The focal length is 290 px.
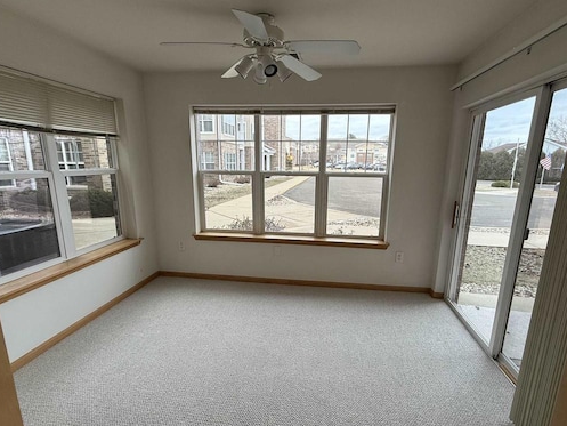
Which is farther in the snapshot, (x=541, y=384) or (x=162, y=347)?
(x=162, y=347)

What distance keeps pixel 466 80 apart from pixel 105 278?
3.80 meters

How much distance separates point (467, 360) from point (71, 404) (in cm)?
273

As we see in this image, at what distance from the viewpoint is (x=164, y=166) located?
11.6 feet

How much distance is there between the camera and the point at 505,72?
6.72 ft

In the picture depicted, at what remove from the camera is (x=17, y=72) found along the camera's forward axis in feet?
7.07

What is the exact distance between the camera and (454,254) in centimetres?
292

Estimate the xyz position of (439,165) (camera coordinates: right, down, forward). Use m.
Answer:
(1.64, -0.49, 3.03)

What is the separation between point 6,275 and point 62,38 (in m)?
1.86

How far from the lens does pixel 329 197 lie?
3.43 m

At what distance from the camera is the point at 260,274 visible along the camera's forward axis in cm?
359

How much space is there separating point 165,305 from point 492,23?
11.8ft

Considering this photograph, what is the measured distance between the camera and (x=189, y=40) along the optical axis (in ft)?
8.04

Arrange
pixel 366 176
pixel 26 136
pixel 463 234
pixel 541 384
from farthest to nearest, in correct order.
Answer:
pixel 366 176, pixel 463 234, pixel 26 136, pixel 541 384

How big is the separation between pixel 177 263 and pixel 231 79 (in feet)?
7.47

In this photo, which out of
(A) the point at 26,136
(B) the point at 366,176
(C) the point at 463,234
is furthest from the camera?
(B) the point at 366,176

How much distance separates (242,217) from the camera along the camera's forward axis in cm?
367

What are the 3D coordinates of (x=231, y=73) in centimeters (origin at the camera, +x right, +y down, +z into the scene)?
(-37, -99, 217)

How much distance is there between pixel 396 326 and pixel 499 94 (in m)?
2.05

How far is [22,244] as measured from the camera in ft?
7.56

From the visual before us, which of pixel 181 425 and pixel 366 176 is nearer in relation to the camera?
pixel 181 425

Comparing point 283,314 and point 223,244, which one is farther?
point 223,244

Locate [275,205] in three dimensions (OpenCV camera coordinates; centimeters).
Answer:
(-9, -8, 357)
